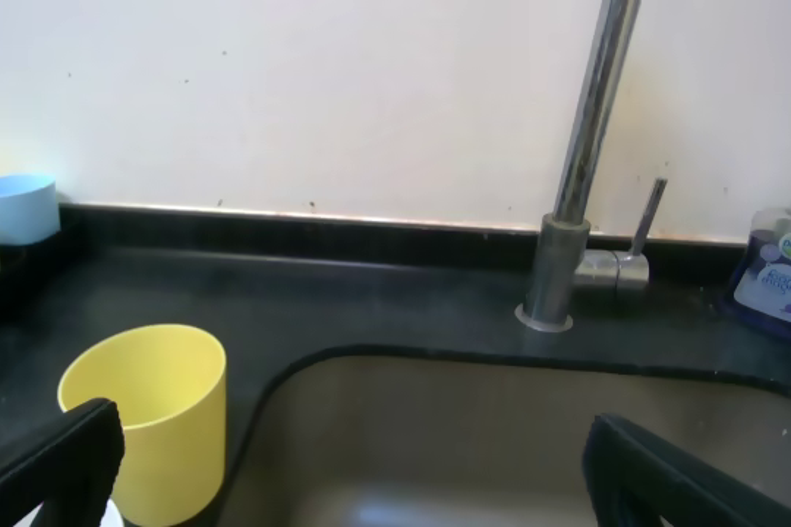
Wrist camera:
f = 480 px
- approach-axis distance from the jaw tips to the tap at 580,192: 27.4cm
- the tap at 580,192 lateral offset from jaws: right 16.2cm
